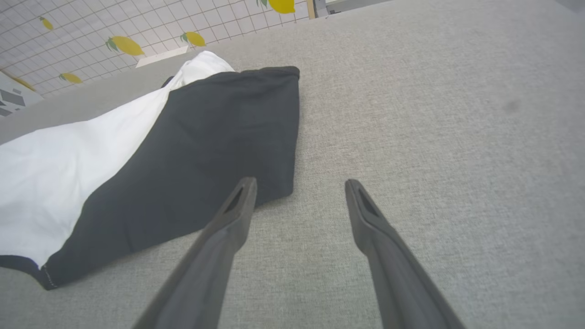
1. does the spot at (319,75) sit further than 4 in away from the lens
(1) Yes (2) No
(1)
2. Depth of the spot at (370,96) from the viewer?
(1) 18.2 in (2) 8.9 in
(2)
3. how far away is the spot at (235,108) from the camera in this shot
(1) 8.4 in (2) 13.9 in
(1)
4. I'd like to know the distance between the spot at (128,65) and the spot at (50,52).
(1) 18.4 in (2) 11.0 in
(2)
5. Along the viewing direction, how far away is the spot at (426,96)?
(1) 8.5 in (2) 16.5 in
(1)
6. The spot at (156,134) is how far from the camera?
(1) 5.5 in (2) 8.6 in
(2)
7. How much distance separates the camera from the spot at (128,65)?
(1) 69.5 in (2) 34.4 in
(2)
